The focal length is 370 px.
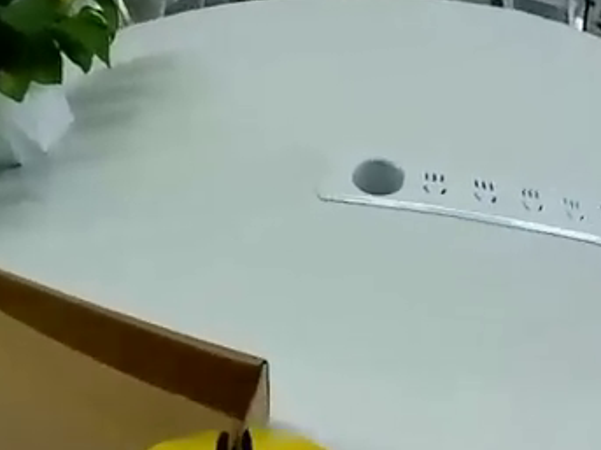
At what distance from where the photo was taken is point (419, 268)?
228mm

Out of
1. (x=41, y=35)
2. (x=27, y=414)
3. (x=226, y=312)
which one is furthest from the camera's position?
(x=41, y=35)

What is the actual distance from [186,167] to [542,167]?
32.6 cm

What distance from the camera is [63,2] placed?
12.29 inches

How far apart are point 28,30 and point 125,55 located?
0.378 meters

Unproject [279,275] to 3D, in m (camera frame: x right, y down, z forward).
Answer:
(-0.013, 0.033, 0.237)

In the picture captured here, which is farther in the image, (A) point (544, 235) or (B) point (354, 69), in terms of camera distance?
(B) point (354, 69)

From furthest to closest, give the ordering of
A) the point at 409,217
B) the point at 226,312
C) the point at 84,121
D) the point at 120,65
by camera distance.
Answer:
the point at 120,65 → the point at 84,121 → the point at 409,217 → the point at 226,312

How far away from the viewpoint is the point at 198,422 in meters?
0.152

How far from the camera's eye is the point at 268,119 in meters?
0.359

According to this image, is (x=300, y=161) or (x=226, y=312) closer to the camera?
(x=226, y=312)

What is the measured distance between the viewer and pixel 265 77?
0.425 m

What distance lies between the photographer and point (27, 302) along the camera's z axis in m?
0.180

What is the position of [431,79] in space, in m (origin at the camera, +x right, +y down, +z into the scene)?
(0.155, -0.167, 0.383)

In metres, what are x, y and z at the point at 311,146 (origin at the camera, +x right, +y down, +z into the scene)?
(0.010, -0.070, 0.322)

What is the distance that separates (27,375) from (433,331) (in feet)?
0.797

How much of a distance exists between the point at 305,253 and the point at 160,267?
106 millimetres

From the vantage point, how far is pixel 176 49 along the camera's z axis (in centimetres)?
56.4

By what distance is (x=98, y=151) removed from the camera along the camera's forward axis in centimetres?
38.1

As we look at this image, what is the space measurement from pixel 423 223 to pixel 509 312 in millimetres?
86

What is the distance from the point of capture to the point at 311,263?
241mm

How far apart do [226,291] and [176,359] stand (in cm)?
8.2
